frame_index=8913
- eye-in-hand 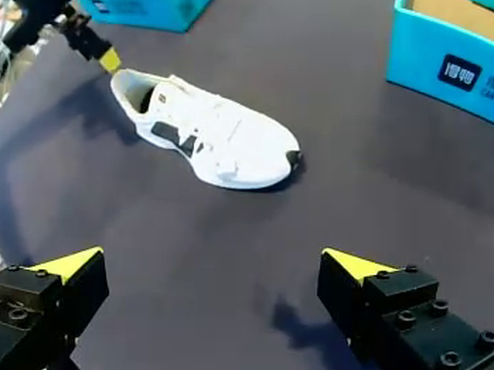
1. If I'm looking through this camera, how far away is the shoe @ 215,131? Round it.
38 cm
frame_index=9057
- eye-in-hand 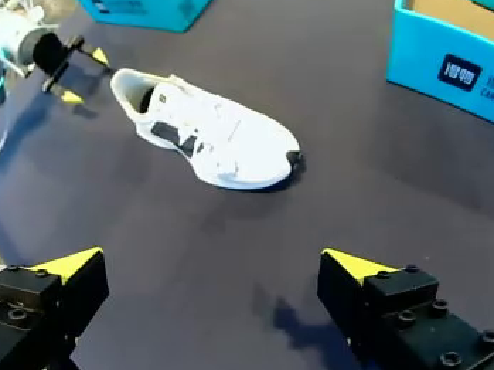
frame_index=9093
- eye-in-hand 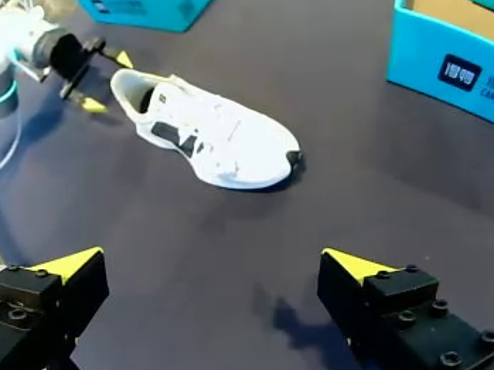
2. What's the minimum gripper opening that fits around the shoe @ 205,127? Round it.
10 cm
